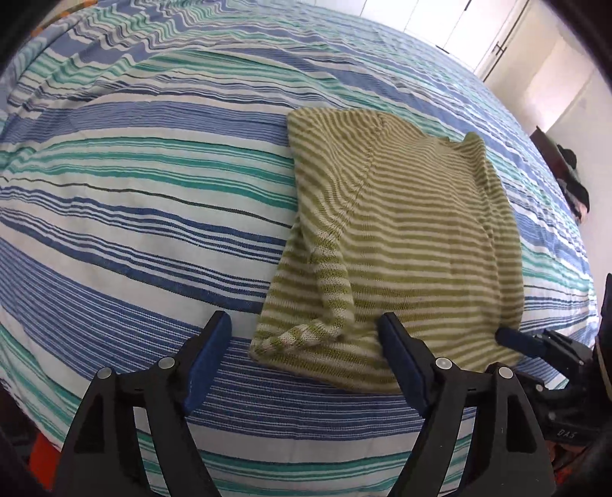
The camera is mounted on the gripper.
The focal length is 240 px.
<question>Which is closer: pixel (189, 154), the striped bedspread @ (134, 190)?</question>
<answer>Should be the striped bedspread @ (134, 190).</answer>
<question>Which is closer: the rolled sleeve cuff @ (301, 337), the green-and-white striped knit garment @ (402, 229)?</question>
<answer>Should be the rolled sleeve cuff.</answer>
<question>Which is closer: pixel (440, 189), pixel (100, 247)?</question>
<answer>Should be pixel (100, 247).</answer>
